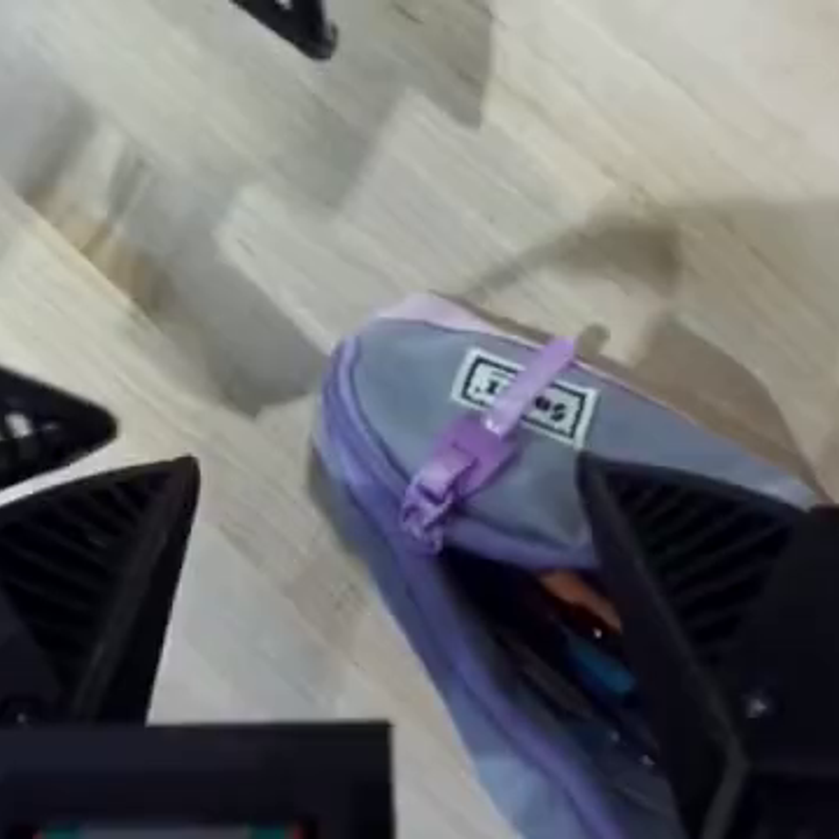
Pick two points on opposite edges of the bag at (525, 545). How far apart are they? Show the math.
Physical size ≈ 10.9 cm
Edge pixels: (455, 723), (596, 368)
Size in the image = √((596 - 455)² + (723 - 368)²) = 382 px
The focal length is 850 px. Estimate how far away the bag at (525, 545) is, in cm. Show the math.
Distance from the camera = focal length · physical size / size in the image = 850 · 10.9 / 382 = 24.3 cm
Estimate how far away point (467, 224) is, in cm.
29.5
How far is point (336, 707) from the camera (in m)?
0.33
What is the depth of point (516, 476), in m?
0.22
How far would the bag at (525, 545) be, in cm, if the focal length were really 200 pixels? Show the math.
Distance from the camera = focal length · physical size / size in the image = 200 · 10.9 / 382 = 5.7 cm
